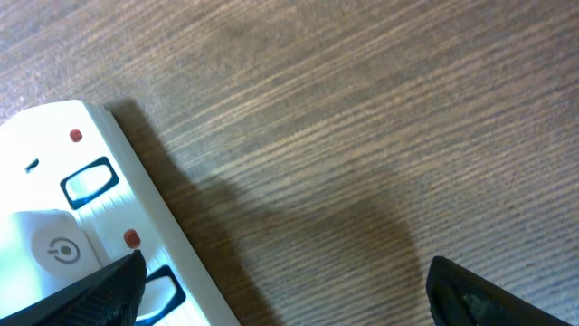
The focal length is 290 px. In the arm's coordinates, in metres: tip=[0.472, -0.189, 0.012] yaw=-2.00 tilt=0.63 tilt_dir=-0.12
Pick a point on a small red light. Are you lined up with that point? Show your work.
Small red light: at (75, 134)
Where the gripper would land, going straight down: (298, 259)
Error right in the image ≈ -0.095 m
Error up in the image ≈ 0.051 m
Image right, in the arm's axes = (cos(yaw), sin(yaw)) = (cos(-2.00), sin(-2.00)) = (-0.416, -0.909)
Image up, in the arm's axes = (-sin(yaw), cos(yaw)) = (0.909, -0.416)
Move = error right × image right + error up × image up = -0.095 × (-0.416, -0.909) + 0.051 × (0.909, -0.416) = (0.086, 0.065) m
Goal = tip + move = (0.472, -0.189) + (0.086, 0.065) = (0.558, -0.124) m
Distance to move = √(0.086² + 0.065²) = 0.108 m
Lined up (within 0.02 m)? 0.108 ≥ 0.02, so no
